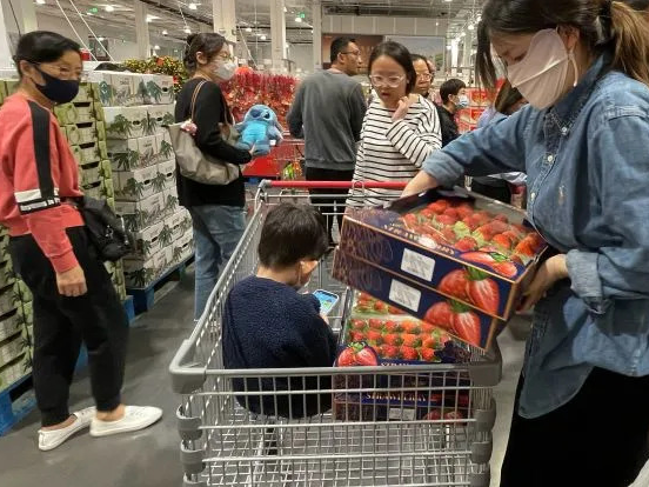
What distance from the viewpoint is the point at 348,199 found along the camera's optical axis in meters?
2.07

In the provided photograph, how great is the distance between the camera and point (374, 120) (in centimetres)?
329

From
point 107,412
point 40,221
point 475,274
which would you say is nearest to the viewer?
point 475,274

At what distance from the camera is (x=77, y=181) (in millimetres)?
2988

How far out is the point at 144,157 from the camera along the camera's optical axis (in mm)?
4650

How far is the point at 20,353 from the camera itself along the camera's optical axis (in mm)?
3394

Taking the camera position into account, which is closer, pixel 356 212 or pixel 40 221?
pixel 356 212

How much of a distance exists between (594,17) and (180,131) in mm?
2801

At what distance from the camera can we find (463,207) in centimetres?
150

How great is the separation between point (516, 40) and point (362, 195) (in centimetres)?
89

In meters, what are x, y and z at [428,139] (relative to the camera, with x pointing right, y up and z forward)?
(0.53, 0.53, 3.06)

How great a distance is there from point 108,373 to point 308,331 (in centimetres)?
180

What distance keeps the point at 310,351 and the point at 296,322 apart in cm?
9

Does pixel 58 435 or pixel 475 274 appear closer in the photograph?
pixel 475 274

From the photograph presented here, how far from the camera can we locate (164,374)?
12.4ft

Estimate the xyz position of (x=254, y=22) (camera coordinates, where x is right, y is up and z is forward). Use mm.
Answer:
(-2834, 9321, 26645)

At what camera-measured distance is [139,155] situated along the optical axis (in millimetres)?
4560

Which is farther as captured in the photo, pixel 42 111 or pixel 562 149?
pixel 42 111

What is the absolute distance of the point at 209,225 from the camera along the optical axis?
3.88m

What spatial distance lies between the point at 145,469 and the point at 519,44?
2521 mm

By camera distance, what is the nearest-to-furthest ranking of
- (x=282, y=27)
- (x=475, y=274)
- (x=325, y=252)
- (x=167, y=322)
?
(x=475, y=274) < (x=325, y=252) < (x=167, y=322) < (x=282, y=27)

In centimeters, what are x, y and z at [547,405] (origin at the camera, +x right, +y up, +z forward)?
(50, -36, 128)

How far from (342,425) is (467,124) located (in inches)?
232
